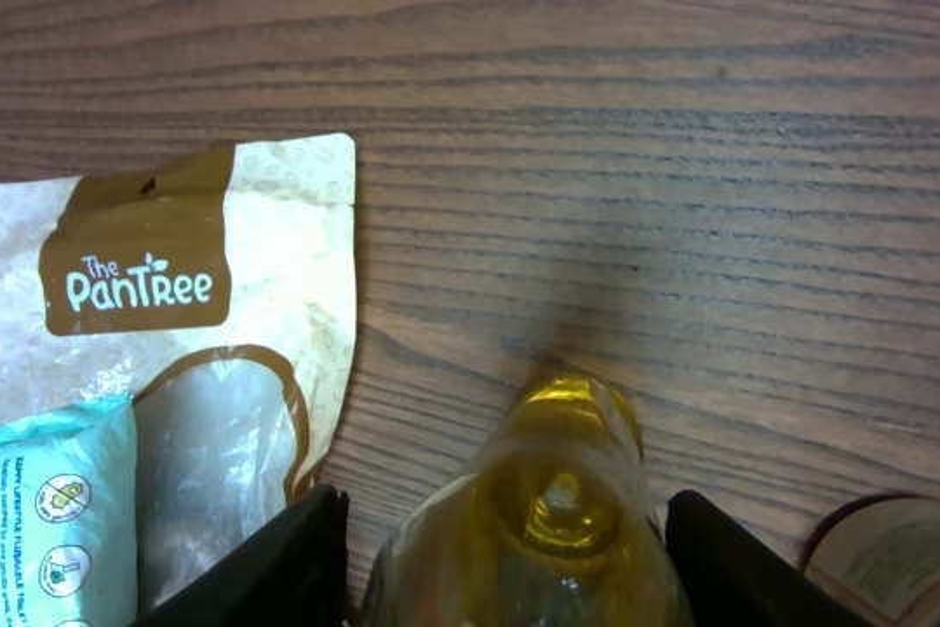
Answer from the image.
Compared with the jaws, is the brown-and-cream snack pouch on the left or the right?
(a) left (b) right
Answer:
a
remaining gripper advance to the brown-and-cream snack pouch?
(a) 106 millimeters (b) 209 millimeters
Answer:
a
